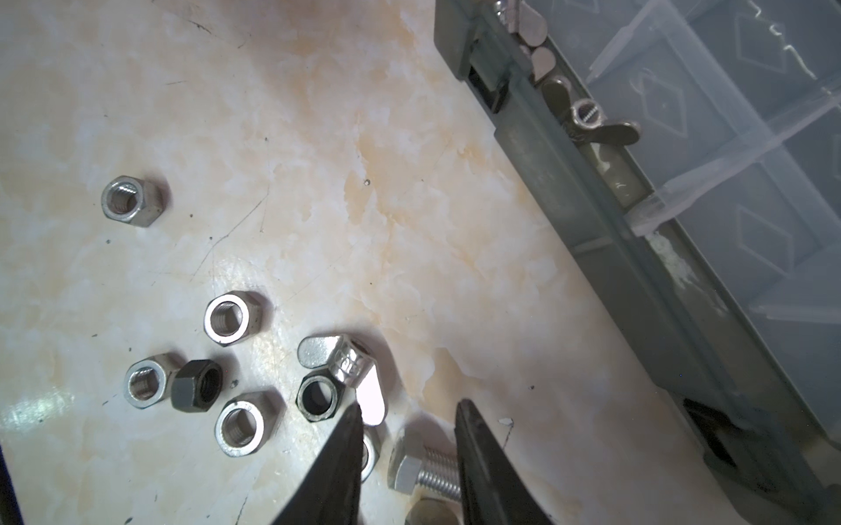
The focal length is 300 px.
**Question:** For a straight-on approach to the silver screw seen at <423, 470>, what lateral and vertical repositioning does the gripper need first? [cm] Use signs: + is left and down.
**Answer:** (-1, +6)

